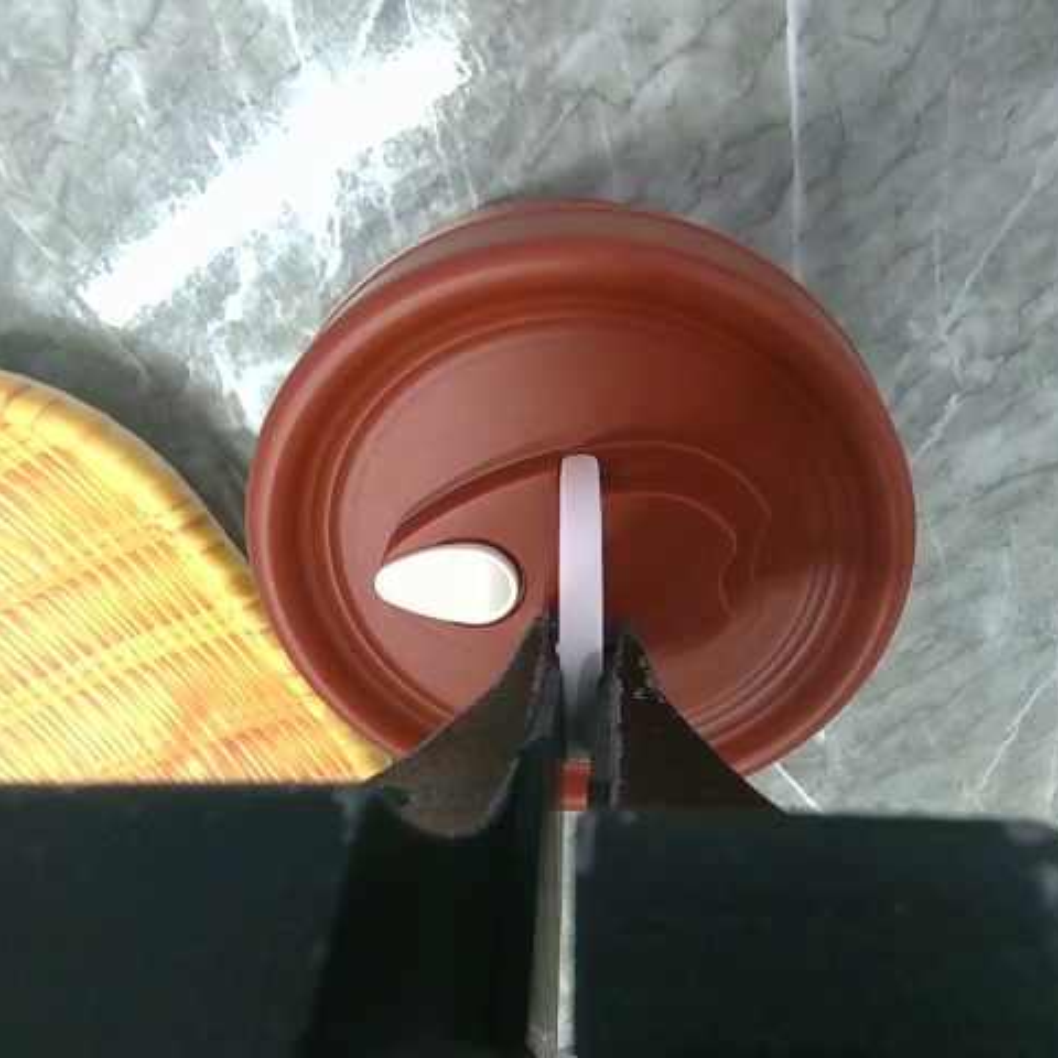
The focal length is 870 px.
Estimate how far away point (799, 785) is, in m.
0.290
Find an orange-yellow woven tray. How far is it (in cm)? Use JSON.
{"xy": [104, 644], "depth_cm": 24.9}
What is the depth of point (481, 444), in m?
0.137
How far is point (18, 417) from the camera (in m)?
0.195
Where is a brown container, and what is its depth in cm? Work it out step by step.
Position in the image: (545, 331)
Edge pixels: (254, 466), (912, 499)
Apparent size = √((912 − 254)² + (499 − 466)²) = 659 px
Physical size ≈ 10.6 cm
Depth = focal length × physical size / apparent size = 870 × 10.6 / 659 = 14.0 cm
